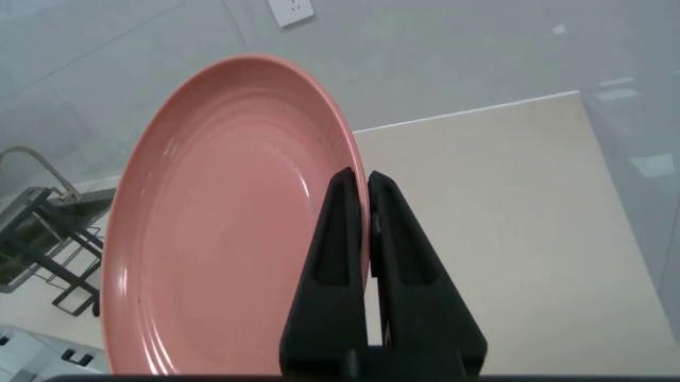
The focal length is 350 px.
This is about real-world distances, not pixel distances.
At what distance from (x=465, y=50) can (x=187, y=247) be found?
0.615m

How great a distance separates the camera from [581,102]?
0.575 metres

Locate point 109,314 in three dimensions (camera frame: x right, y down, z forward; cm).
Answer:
(-11.4, 6.2, 17.5)

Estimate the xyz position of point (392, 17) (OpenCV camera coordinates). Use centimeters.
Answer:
(10.1, -31.7, 62.0)

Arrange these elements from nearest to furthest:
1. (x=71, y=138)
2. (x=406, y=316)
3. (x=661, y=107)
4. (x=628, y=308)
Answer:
(x=406, y=316) → (x=628, y=308) → (x=661, y=107) → (x=71, y=138)

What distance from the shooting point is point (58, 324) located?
26.44 inches

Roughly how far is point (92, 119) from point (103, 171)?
0.280 metres

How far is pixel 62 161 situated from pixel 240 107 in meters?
1.555

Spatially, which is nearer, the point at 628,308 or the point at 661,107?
the point at 628,308

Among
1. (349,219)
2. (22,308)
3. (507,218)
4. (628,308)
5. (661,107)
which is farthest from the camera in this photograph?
(22,308)

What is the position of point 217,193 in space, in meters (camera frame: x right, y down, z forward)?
(-0.059, 0.000, 0.170)

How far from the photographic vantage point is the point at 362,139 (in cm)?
78.1

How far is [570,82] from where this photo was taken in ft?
1.973

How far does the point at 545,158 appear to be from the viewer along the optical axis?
502mm

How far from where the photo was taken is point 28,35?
0.906 m

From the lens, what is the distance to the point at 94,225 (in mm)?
1037

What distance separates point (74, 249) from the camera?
94.1 cm

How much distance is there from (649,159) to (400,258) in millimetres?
808

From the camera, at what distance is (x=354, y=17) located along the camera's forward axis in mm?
639

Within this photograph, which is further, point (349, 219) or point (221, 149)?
point (221, 149)

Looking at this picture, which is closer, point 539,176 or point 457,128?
point 539,176

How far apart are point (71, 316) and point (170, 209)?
0.691m

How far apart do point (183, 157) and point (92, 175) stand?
1450 mm
